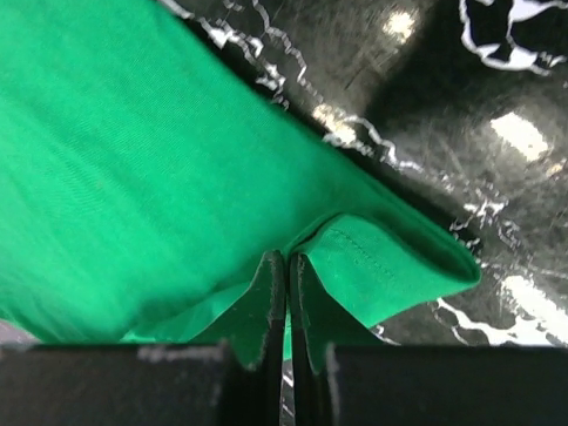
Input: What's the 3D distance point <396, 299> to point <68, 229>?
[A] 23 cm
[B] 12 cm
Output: [A]
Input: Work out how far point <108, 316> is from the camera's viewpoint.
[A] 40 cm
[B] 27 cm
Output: [A]
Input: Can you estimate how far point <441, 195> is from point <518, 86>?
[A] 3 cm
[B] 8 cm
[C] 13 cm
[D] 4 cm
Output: [D]
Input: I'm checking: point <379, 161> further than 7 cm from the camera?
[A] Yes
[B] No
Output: [A]
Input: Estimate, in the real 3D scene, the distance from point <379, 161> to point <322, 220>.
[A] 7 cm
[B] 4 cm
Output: [B]
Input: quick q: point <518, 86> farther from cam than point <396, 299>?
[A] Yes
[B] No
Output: [B]
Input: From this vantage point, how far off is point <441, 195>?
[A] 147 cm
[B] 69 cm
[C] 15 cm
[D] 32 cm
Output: [C]
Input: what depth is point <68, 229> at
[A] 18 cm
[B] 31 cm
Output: [B]
